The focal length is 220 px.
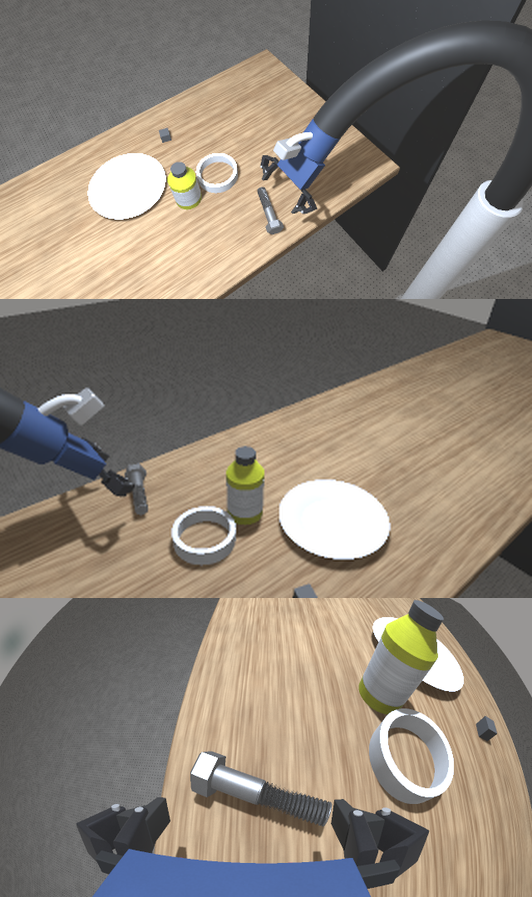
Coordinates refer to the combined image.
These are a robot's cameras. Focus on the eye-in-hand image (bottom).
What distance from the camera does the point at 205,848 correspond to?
0.155 meters

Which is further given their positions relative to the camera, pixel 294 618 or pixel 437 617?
pixel 294 618

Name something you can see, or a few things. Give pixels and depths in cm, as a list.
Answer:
- bolt [254, 789]: 15.2 cm
- bottle [402, 658]: 15.5 cm
- cube [486, 728]: 19.5 cm

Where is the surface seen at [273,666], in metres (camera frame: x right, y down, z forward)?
(0.009, -0.093, 0.243)

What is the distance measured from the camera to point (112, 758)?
114.0 centimetres

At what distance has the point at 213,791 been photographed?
169 mm

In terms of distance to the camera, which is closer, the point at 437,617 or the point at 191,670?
the point at 437,617

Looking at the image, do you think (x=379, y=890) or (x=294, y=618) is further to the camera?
(x=294, y=618)

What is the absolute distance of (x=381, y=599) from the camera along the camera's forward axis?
0.368m

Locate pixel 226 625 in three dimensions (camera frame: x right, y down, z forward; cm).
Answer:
(-5.8, -17.4, 28.3)

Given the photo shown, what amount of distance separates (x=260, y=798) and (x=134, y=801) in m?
1.156

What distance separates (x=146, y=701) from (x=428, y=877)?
1.590 m

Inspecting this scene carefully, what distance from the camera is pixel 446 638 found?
32.3 cm

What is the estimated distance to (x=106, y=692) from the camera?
138.5cm

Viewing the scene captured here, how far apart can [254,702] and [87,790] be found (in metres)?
1.394

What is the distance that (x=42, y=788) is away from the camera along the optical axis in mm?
1007

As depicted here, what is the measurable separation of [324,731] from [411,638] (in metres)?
0.118

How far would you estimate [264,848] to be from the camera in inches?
6.16
